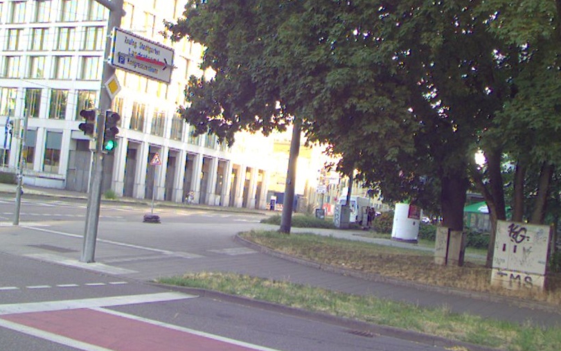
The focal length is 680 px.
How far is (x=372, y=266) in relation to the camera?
18.6 m

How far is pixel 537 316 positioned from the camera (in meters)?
14.0

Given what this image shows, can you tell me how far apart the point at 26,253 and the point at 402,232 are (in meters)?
25.8

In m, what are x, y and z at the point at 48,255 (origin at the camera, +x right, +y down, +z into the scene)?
(-5.21, 1.72, 14.81)

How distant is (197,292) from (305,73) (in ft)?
17.9

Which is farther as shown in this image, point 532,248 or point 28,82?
point 28,82

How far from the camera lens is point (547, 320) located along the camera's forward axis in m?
13.7

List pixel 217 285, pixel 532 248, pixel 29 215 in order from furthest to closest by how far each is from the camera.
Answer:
pixel 29 215 > pixel 532 248 > pixel 217 285

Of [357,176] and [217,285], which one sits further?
[357,176]

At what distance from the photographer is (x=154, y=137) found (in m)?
75.5

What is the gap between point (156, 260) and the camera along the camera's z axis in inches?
628

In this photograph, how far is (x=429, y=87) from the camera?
1629cm

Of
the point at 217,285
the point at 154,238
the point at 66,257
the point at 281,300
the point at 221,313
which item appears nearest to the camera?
the point at 221,313

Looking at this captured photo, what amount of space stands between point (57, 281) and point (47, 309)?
291cm

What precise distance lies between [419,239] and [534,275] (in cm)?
2189

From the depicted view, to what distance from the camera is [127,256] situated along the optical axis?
16.1 meters

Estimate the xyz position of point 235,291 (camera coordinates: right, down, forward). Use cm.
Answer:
(-81, 199, 1205)

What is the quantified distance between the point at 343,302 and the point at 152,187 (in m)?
66.3

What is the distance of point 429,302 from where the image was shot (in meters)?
14.3

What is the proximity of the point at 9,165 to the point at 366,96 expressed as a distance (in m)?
66.3

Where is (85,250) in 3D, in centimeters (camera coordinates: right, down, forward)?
(-485, 178, 1650)

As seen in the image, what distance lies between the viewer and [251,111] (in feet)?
56.0

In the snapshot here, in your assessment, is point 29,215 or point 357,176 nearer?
point 357,176
